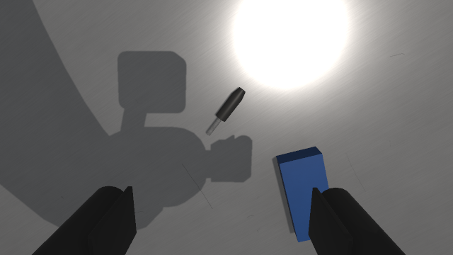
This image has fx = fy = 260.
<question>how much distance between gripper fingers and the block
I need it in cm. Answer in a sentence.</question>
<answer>Distance is 13.6 centimetres.</answer>
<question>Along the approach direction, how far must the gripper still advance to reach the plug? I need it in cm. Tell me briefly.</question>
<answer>About 11.9 centimetres along the axis.</answer>
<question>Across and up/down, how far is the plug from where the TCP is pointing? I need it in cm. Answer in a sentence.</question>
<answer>Go 0.2 centimetres right and 1.7 centimetres up.</answer>
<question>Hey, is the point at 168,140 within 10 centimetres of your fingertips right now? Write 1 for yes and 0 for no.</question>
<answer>0</answer>
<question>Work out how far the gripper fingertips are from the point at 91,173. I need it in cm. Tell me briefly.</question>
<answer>About 18.7 centimetres from the point at 91,173.</answer>
